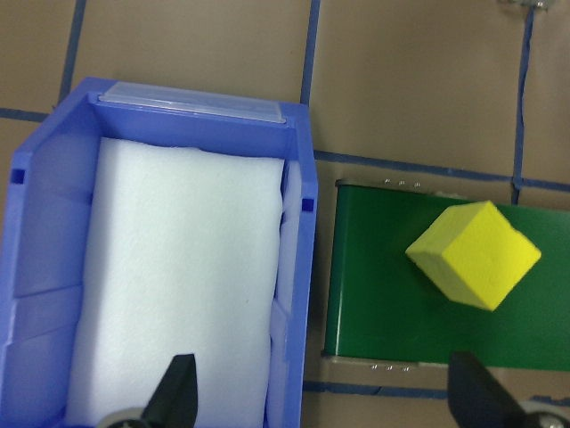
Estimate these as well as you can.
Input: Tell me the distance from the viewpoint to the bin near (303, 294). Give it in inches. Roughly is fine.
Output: about 11 in
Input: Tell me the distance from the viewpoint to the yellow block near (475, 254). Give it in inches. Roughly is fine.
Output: about 12 in
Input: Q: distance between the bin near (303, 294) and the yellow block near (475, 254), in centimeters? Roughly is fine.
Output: about 13 cm
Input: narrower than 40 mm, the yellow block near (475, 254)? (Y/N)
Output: N
